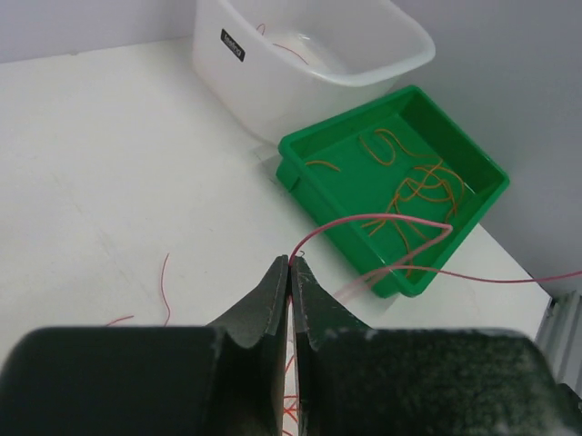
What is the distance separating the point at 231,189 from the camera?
1.473 feet

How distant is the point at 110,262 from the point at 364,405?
36.7 cm

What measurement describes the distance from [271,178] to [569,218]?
510 mm

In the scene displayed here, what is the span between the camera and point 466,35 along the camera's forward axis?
0.582m

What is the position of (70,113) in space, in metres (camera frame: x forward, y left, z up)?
(0.413, 0.261, 0.128)

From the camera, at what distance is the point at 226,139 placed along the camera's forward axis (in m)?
0.489

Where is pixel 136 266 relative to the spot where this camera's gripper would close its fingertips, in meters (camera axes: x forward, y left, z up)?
(0.205, 0.154, -0.026)

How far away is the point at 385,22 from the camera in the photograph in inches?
24.20

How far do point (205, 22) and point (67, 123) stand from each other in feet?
0.690

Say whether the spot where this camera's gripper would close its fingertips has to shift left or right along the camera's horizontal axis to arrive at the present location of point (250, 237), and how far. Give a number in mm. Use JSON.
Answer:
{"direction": "left", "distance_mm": 49}

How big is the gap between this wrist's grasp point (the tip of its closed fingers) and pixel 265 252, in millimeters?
274

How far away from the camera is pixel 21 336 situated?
11.34 inches

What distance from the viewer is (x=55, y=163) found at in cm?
37.5

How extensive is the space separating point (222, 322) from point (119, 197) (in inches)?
13.83

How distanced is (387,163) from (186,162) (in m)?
0.330

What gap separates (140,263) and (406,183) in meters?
0.425

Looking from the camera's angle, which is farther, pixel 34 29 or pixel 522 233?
pixel 522 233

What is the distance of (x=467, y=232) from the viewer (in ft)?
1.624

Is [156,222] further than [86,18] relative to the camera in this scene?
No

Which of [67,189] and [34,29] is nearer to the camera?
[67,189]

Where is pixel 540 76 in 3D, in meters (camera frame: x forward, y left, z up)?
(0.541, -0.379, 0.225)

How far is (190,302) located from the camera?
35.7cm

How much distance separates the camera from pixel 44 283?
314 millimetres

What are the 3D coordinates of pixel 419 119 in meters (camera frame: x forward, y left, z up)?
(0.674, -0.240, 0.198)

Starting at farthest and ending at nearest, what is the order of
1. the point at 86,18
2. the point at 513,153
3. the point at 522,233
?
1. the point at 522,233
2. the point at 513,153
3. the point at 86,18

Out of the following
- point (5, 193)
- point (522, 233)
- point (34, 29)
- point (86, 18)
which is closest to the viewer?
point (5, 193)

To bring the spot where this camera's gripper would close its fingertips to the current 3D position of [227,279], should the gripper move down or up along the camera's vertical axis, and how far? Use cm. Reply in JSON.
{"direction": "down", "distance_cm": 4.3}
